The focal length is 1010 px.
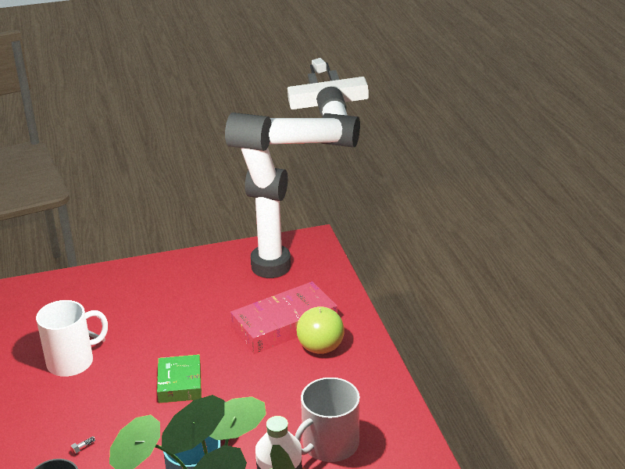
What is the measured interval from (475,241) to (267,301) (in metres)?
1.911

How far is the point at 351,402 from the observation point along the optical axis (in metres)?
1.592

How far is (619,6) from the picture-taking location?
18.123 feet

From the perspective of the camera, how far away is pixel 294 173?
407.8 centimetres

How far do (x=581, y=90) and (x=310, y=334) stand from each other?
3287mm

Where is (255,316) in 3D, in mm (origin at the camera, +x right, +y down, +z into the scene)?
(-102, 148, 1814)

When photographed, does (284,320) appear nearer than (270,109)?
Yes

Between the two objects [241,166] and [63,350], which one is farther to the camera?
[241,166]

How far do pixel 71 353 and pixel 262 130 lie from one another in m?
0.502

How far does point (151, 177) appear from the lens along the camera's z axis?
4.075 metres

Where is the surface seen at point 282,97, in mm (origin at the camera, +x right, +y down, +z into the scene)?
(-139, -634, 4664)

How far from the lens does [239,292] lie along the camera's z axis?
1938 mm

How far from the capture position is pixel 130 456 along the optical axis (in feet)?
3.619

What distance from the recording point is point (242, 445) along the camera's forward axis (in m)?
1.601

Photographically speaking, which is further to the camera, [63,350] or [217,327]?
[217,327]

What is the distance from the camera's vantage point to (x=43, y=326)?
5.565ft

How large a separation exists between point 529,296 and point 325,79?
185.8cm
